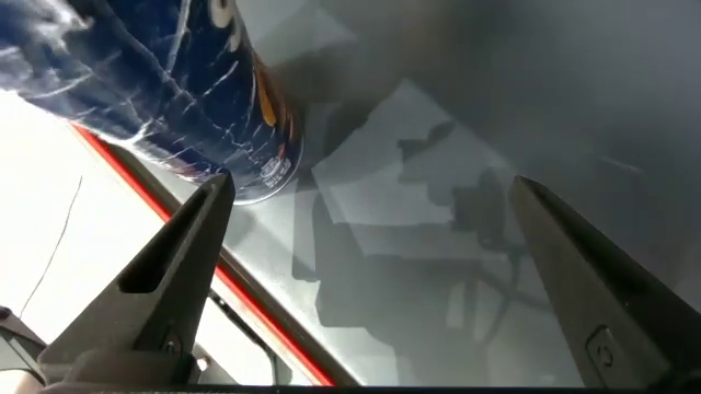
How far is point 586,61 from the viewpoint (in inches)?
8.71

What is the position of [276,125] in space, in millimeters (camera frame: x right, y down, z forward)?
(-34, -33, 166)

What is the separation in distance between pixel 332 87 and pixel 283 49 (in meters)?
0.041

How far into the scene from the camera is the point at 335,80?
226 mm

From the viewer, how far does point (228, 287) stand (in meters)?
0.204

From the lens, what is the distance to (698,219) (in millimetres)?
205

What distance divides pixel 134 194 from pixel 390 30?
187 mm

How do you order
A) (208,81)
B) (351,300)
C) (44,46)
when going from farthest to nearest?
(351,300) > (208,81) > (44,46)

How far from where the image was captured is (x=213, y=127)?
0.125 m

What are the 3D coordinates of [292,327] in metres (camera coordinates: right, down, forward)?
(-0.031, 0.073, 0.198)

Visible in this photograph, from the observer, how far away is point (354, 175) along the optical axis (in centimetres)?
21.3

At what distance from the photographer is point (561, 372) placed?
19.0 centimetres

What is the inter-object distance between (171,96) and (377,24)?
169 millimetres

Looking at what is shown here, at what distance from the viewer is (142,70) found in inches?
3.50

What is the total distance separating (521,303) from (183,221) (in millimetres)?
181

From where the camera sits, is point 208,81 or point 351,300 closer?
point 208,81

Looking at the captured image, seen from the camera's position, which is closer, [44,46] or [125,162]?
[44,46]

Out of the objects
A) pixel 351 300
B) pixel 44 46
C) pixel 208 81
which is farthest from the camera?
pixel 351 300

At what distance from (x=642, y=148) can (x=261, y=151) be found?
0.726 ft

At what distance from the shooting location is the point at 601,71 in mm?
220

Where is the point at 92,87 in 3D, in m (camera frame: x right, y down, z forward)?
(-0.061, -0.026, 0.085)

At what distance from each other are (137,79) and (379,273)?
151mm

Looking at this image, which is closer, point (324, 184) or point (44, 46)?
point (44, 46)
